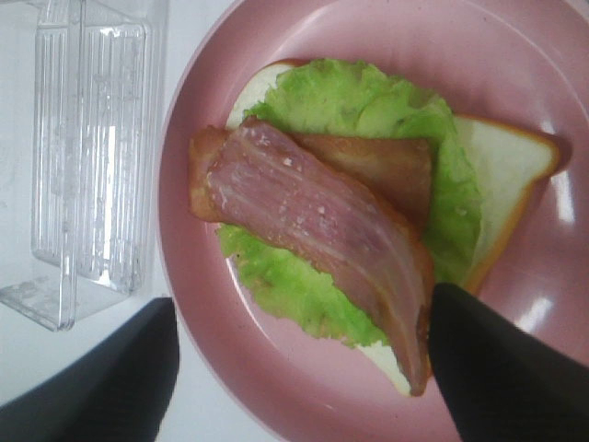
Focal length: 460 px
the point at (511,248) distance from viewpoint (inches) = 6.6
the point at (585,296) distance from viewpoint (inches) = 5.9
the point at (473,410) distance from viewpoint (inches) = 3.8
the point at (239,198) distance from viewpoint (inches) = 7.7
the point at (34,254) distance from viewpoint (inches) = 14.2
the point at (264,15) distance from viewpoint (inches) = 7.9
